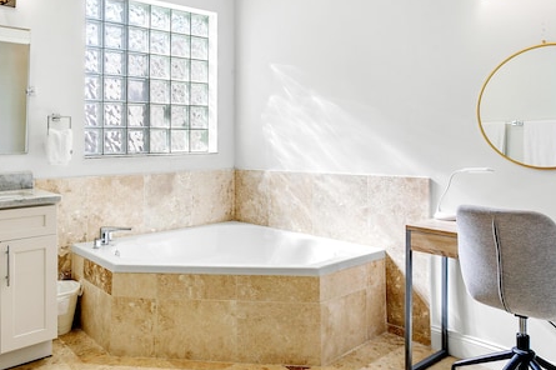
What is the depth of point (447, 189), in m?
2.49
